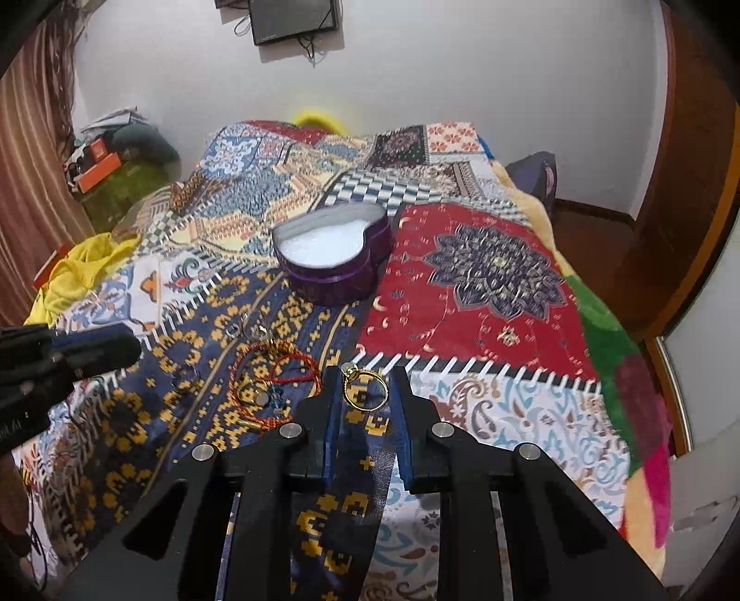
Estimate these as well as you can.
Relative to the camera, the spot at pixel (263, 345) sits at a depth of 7.1 inches.
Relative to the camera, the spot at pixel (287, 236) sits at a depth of 9.3 inches.
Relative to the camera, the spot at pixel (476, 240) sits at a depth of 9.1 inches.
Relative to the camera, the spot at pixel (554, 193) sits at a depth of 40.9 inches.
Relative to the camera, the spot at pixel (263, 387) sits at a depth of 6.1 inches.
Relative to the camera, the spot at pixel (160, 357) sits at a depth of 6.6 inches.
